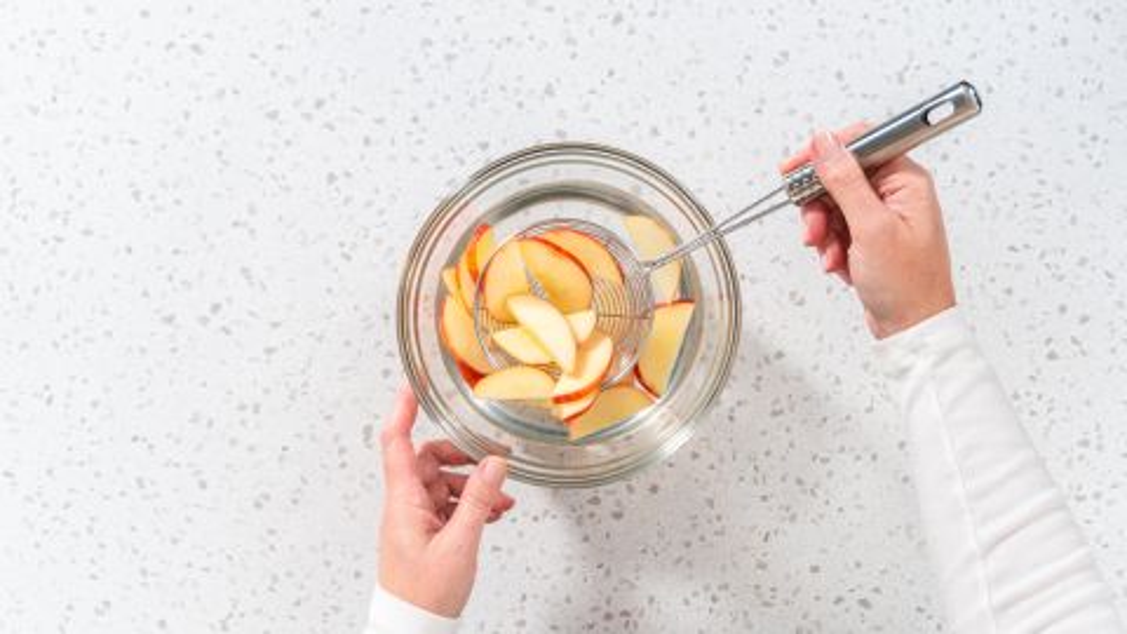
Q: Less than 70 inches from the camera: is that where the stainless steel handle at (x=895, y=137) is? (Y/N)
A: Y.
Q: Taking depth into account, what's the distance between the apple slice at (x=663, y=346) and the spot at (x=712, y=543)? [inches]
A: Roughly 6.5 inches.
Q: Estimate how far the stainless steel handle at (x=895, y=137) lies from the glass bowl at (x=595, y=203) in the physical scene. [inches]
A: Roughly 8.6 inches.
Q: Judge whether the glass bowl lies more than 70 inches away from the camera. (Y/N)
A: N.
Q: distance from camera to the apple slice at (x=663, y=346)? [inches]
A: Roughly 43.0 inches.
